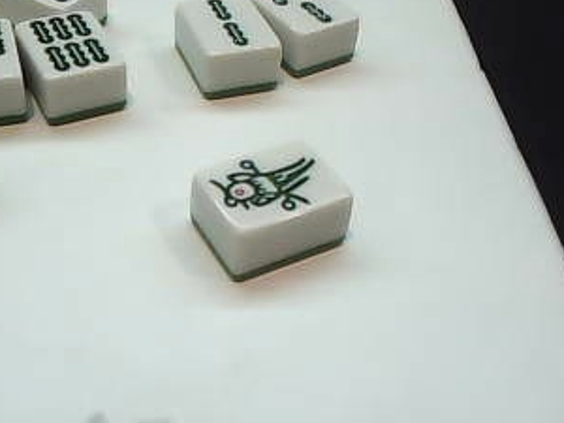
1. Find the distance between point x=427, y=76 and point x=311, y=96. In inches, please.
2
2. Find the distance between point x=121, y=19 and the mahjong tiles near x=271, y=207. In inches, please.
6
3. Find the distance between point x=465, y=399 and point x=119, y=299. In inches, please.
4
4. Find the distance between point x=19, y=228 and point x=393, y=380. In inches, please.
5
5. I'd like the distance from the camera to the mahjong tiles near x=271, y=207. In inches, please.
10
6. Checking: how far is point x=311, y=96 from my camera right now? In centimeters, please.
35
